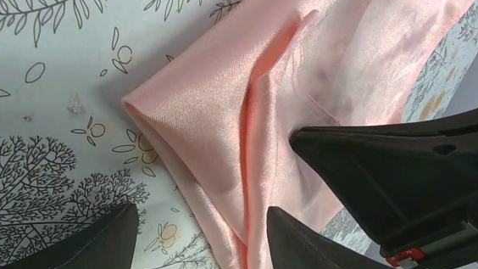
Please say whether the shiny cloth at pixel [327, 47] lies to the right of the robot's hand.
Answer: Yes.
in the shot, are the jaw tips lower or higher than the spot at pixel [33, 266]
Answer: Higher.
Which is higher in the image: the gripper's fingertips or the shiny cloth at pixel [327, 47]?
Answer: The shiny cloth at pixel [327, 47].
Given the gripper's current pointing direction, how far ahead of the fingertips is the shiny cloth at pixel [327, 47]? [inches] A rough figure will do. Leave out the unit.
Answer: 4
